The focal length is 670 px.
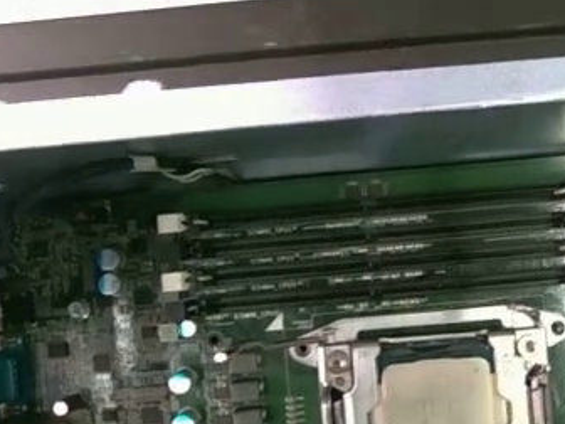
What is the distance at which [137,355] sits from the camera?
24.9 cm

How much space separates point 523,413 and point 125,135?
0.188 meters

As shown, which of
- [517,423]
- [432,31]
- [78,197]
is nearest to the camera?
[432,31]

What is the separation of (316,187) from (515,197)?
0.237 feet

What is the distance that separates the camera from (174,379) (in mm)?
239

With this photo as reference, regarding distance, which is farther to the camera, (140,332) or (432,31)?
(140,332)

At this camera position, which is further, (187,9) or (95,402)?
(95,402)

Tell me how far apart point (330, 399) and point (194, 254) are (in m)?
0.072

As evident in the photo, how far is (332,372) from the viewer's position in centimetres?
23.7

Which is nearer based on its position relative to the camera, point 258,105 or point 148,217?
point 258,105

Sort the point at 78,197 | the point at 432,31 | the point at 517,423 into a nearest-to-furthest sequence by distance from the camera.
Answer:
the point at 432,31, the point at 517,423, the point at 78,197

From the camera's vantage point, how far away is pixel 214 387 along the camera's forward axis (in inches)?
9.65

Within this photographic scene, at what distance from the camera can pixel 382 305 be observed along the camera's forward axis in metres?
0.242

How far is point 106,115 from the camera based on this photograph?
10.1 centimetres

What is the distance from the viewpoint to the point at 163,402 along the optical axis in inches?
9.72

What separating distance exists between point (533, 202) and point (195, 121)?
0.565 feet

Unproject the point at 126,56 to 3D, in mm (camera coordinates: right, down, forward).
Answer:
(-22, -22, 100)

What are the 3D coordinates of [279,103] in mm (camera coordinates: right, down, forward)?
(0, -16, 98)

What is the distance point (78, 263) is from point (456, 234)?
0.460 ft

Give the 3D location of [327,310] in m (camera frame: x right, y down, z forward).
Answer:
(0.017, 0.036, 0.244)

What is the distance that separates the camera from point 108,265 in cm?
24.3

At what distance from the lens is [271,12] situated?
9.8 centimetres

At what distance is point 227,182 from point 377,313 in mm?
73
